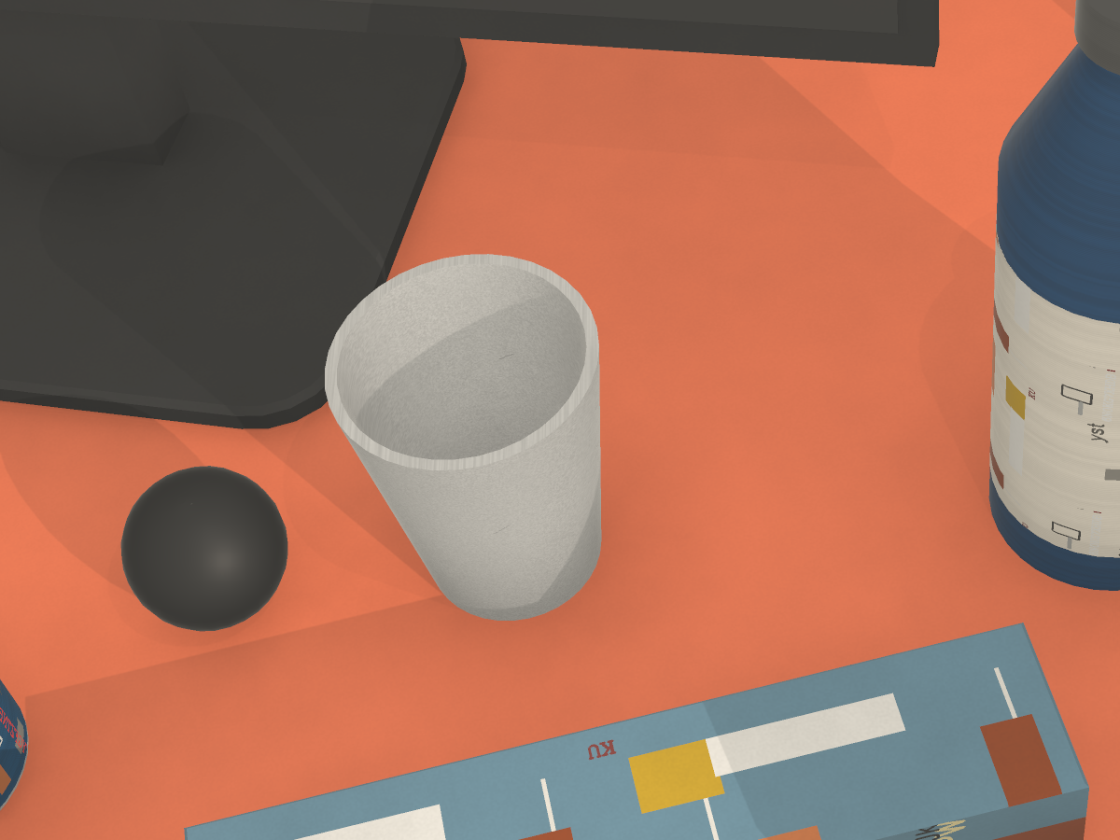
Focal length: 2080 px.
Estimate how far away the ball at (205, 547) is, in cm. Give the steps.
True size ~ 4.1 cm
Endpoints: (128, 581), (280, 516)
Apparent size = sqrt((280 - 128)**2 + (581 - 516)**2) = 165 px
Distance = focal length * true size / apparent size = 2080 * 4.1 / 165 = 51.7 cm
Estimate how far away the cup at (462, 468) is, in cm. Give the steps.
True size ~ 9.4 cm
Endpoints: (460, 256), (465, 611)
Apparent size = sqrt((465 - 460)**2 + (611 - 256)**2) = 355 px
Distance = focal length * true size / apparent size = 2080 * 9.4 / 355 = 55.1 cm
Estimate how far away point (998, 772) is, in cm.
45.0
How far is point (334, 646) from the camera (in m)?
0.541
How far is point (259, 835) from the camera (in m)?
0.467
